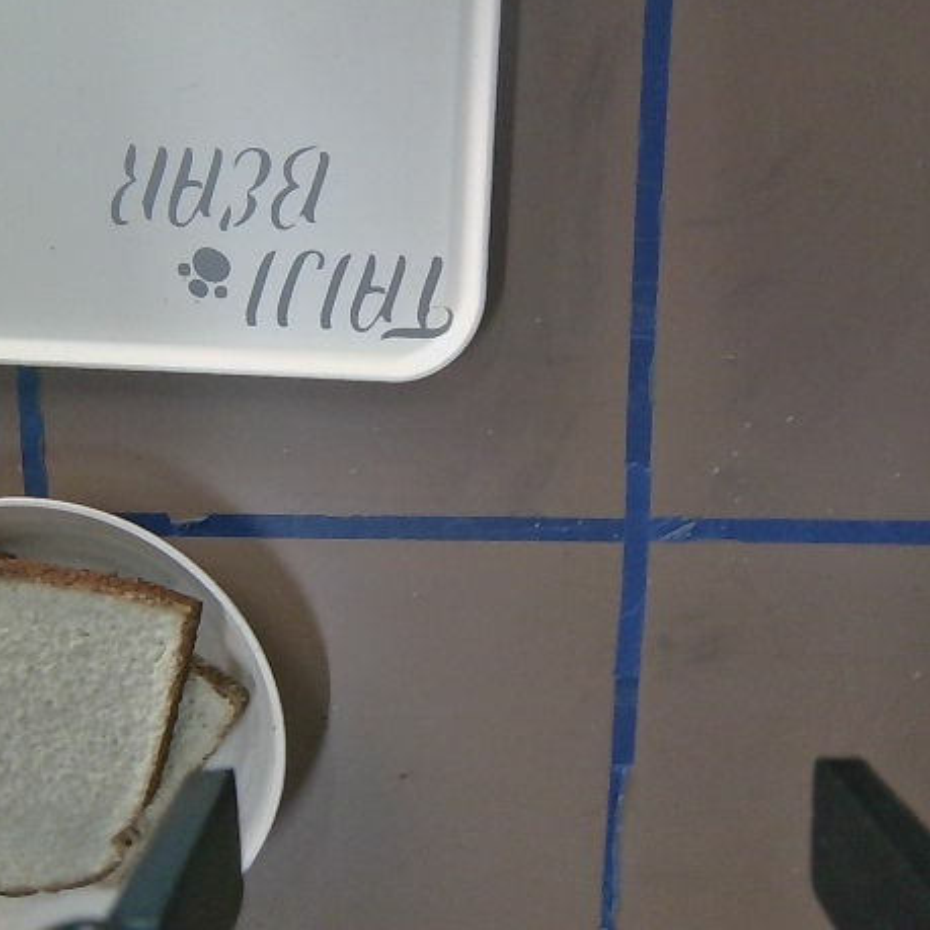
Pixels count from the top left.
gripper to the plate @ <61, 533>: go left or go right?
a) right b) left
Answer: b) left
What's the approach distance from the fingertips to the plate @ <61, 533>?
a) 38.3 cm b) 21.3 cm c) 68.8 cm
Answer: b) 21.3 cm
